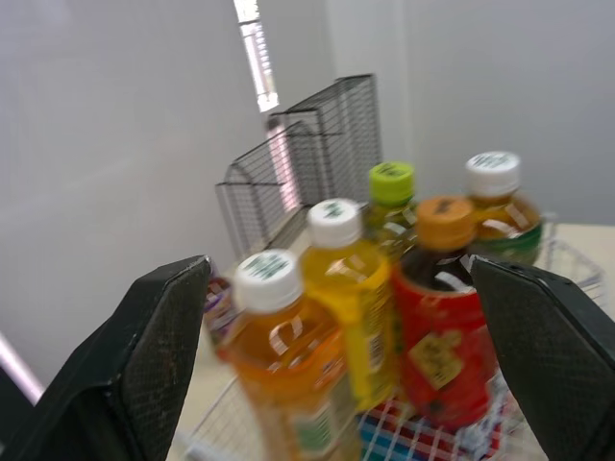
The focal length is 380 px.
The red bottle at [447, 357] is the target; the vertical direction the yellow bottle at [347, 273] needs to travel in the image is down.
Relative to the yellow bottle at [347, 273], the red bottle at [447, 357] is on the right in the image.
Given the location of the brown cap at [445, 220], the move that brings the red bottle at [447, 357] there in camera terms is 0.9 cm left, 7.9 cm up and 2.2 cm back.
